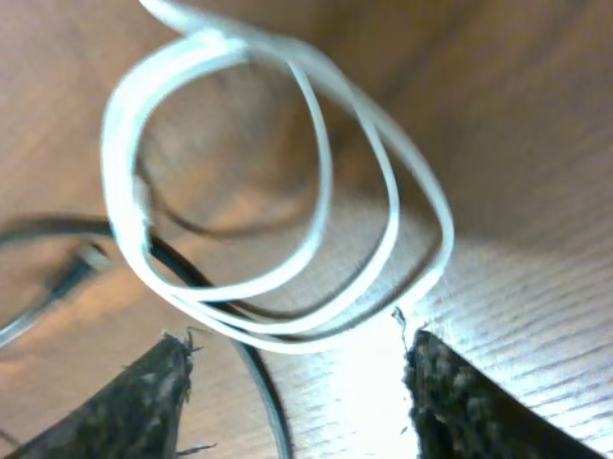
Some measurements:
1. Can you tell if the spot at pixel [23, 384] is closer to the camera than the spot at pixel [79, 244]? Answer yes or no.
No
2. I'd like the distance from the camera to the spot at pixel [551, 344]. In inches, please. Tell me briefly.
Approximately 4.8 in.
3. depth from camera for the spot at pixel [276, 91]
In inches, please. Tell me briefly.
4.9 in or so.
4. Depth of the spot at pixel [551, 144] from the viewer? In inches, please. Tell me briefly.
4.3 in or so.
